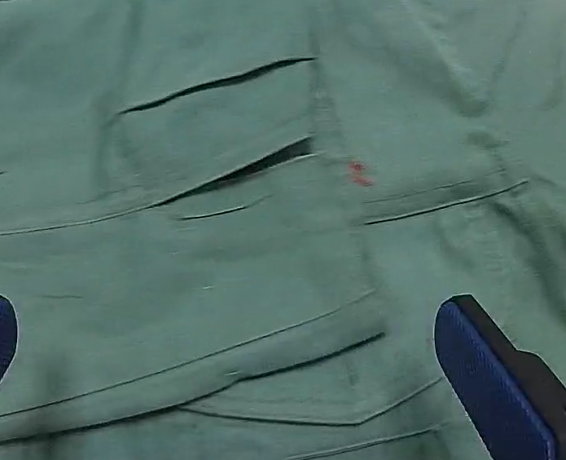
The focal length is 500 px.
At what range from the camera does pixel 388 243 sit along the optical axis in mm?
150

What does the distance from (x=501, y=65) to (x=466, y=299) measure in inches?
4.36

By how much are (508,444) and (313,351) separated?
0.217ft

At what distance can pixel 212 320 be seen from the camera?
0.447 feet

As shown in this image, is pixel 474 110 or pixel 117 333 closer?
pixel 117 333

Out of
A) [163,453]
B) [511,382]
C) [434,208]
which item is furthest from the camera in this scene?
[434,208]

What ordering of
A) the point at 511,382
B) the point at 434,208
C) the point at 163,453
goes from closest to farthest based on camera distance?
the point at 511,382 → the point at 163,453 → the point at 434,208

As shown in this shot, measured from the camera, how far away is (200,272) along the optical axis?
0.458 ft

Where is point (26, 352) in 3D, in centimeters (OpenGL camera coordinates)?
(-7.0, -3.7, -12.5)

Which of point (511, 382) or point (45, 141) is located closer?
point (511, 382)

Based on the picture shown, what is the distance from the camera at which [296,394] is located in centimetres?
13.4

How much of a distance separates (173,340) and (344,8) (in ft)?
0.420

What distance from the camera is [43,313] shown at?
0.425 ft

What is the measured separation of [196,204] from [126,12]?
0.245ft

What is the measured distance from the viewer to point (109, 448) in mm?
122

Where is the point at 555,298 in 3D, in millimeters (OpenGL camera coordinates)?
(91, -25, -151)

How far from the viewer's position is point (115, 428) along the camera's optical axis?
12.4 cm

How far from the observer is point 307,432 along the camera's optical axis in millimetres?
131

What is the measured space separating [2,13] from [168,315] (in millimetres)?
124

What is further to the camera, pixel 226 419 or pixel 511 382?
pixel 226 419

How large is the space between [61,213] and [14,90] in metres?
0.047

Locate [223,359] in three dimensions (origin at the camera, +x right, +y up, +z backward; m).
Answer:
(-0.015, -0.035, -0.134)

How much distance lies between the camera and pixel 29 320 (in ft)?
0.420
